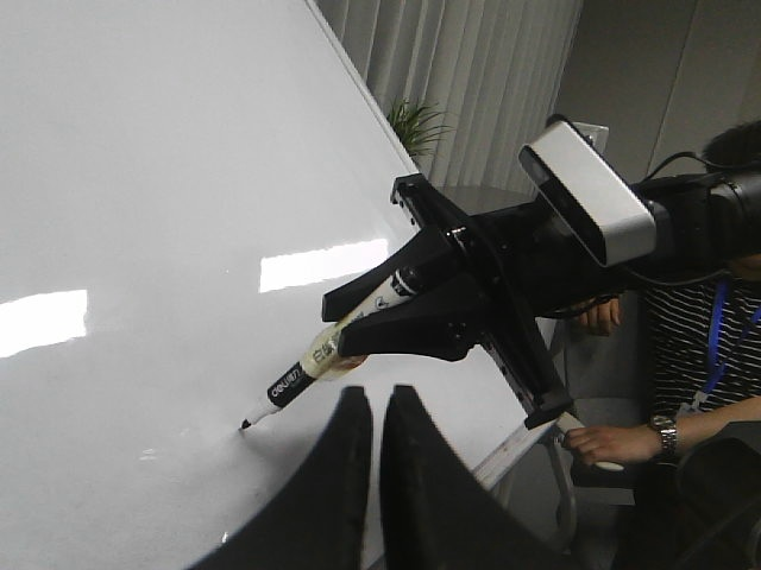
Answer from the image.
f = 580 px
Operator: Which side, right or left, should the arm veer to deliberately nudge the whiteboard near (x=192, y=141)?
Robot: left
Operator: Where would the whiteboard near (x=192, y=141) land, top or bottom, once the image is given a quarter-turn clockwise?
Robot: top
